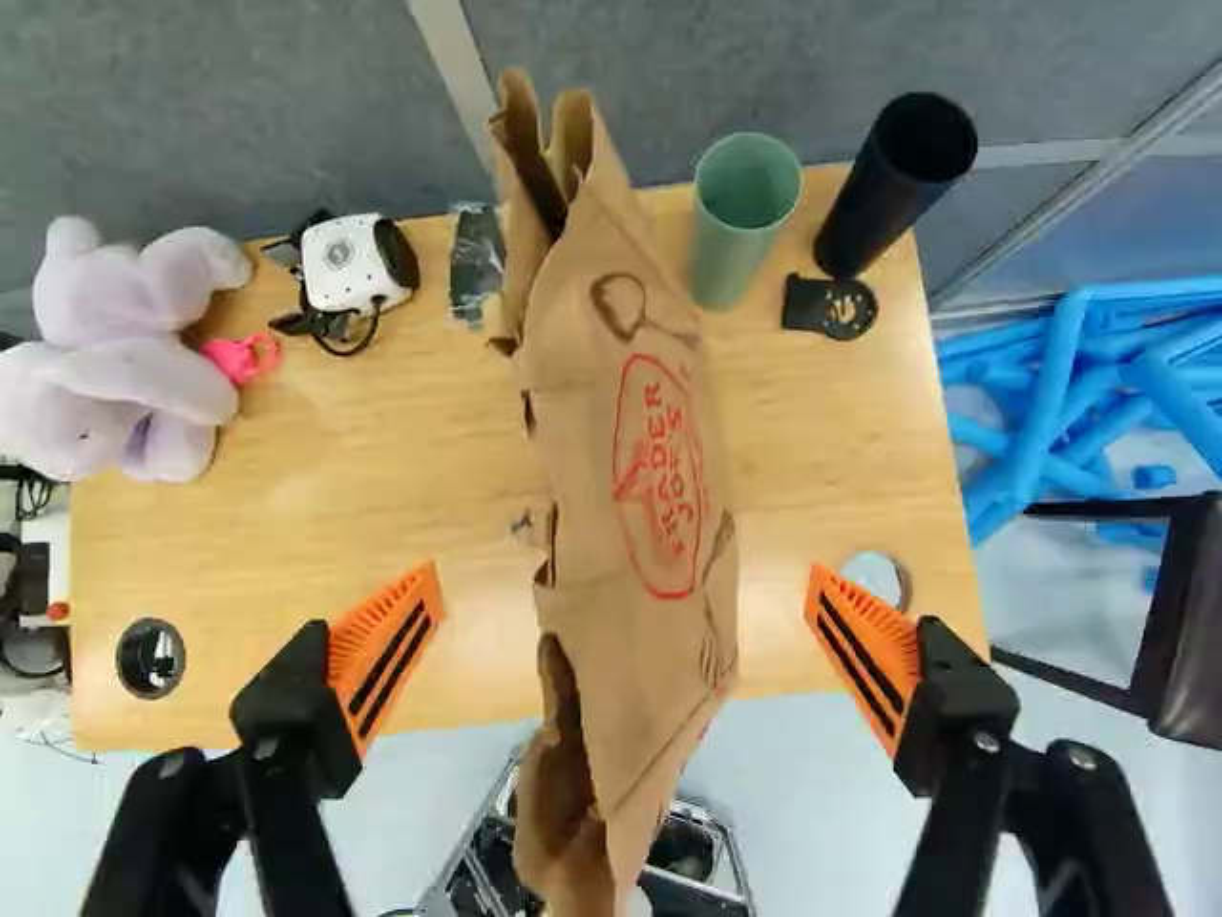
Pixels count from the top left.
Does a tool sliding straight from the black cup seen at [919, 151] to the plush rabbit move toward the image's right edge?
A. yes B. no
Answer: B. no
Which half of the photo should I crop off to keep the plush rabbit, left or right?
A. right B. left
Answer: A. right
For a loop over y counting down from height-1 in top-left-origin pixel coordinates, which is reached first, the plush rabbit or the black cup seen at [919, 151]?
A. the black cup B. the plush rabbit
Answer: B. the plush rabbit
